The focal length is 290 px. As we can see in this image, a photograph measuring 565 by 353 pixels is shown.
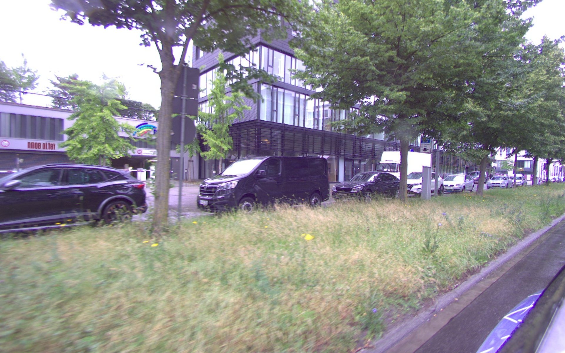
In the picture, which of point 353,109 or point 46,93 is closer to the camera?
point 353,109

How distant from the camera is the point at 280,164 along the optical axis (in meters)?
9.61

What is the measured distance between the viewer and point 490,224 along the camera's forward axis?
6320 mm

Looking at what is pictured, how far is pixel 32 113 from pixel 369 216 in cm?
2648

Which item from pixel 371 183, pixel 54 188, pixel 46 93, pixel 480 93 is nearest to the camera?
pixel 54 188

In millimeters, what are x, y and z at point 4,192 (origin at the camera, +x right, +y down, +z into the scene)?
(-5341, 356, 5693)

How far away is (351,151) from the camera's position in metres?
32.1

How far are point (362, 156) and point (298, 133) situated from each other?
431 inches

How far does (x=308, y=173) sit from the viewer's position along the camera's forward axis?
10587 mm

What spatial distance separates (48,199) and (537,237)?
11.1 meters

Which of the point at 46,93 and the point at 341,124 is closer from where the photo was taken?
the point at 341,124

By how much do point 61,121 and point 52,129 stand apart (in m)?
0.90

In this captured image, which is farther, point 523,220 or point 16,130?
point 16,130

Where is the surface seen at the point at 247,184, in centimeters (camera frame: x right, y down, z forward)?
(-92, 34, 872)

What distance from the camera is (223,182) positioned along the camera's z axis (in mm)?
8558

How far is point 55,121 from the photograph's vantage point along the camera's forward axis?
76.2 ft

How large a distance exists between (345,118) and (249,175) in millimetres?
3382

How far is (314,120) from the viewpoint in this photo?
31862mm

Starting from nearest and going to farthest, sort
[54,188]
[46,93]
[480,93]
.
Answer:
[54,188] → [480,93] → [46,93]

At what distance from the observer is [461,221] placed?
676cm

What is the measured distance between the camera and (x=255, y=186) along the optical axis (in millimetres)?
9003

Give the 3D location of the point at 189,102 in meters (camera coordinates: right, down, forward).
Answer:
(-1.85, -1.41, 6.07)

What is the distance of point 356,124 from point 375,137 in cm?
3003
